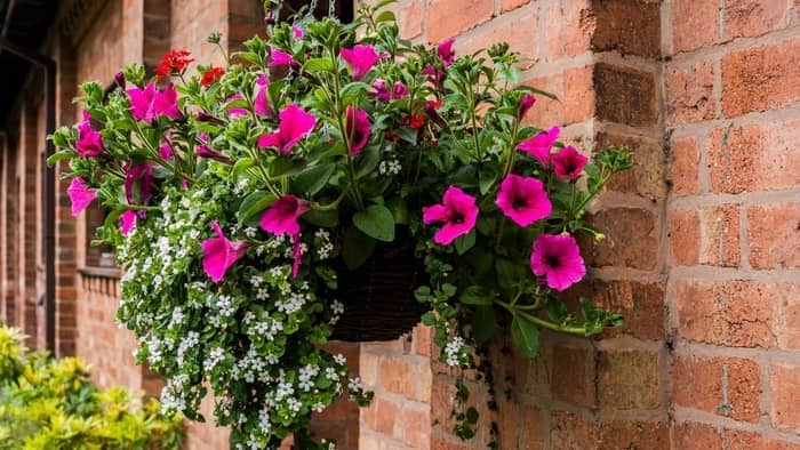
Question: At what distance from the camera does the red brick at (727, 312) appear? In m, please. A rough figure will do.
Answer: 1.6 meters

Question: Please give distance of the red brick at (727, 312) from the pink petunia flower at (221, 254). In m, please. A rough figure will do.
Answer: 0.6 meters

